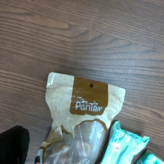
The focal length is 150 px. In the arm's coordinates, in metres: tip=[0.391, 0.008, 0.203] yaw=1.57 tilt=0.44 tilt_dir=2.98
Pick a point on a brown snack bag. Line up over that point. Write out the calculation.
Brown snack bag: pixel (85, 102)
Going straight down, the gripper lands at: (89, 100)
Error right in the image ≈ -0.007 m
Error up in the image ≈ -0.004 m
Image right, in the arm's axes = (cos(yaw), sin(yaw)) = (cos(1.57), sin(1.57)) = (0.001, 1.000)
Image up, in the arm's axes = (-sin(yaw), cos(yaw)) = (-1.000, 0.001)
Move = error right · image right + error up · image up = -0.007 · (0.001, 1.000) + (-0.004) · (-1.000, 0.001) = (0.004, -0.007) m
Goal = tip + move = (0.391, 0.008) + (0.004, -0.007) = (0.395, 0.001) m
Distance to move = √(0.004² + (-0.007)²) = 0.008 m
Lined up already (within 0.02 m)? 0.008 < 0.02, so yes
